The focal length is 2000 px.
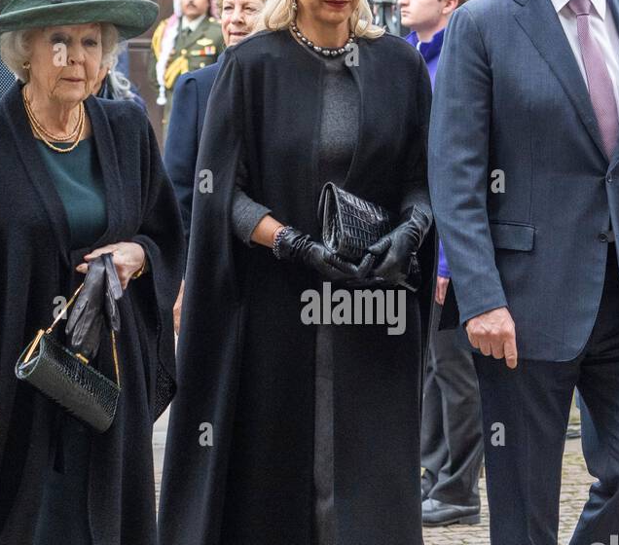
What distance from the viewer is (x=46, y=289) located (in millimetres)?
4650

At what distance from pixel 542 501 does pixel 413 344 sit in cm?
52

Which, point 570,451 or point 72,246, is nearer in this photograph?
point 72,246

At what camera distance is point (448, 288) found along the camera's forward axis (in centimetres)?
515

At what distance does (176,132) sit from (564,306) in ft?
6.06

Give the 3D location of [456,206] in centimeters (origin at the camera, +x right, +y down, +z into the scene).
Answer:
(36, -16, 485)

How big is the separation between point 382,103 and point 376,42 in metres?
0.17

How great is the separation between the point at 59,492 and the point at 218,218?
0.79m

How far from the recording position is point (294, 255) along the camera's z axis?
4.74m

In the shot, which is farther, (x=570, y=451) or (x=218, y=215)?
(x=570, y=451)

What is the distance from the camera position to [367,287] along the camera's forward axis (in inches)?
190

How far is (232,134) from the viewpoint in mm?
4898

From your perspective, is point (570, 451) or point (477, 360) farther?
point (570, 451)

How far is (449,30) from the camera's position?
16.7 feet

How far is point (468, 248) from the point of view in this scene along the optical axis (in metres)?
4.85

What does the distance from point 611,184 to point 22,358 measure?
4.97 ft

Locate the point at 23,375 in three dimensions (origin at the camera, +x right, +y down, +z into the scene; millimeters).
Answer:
(-626, 225, 4400)

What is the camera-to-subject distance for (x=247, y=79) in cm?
490

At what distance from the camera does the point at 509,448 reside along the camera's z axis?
16.4 ft

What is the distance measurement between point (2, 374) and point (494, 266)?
1222 millimetres

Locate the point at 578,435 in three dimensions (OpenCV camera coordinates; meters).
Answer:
(1.32, 0.80, 9.77)
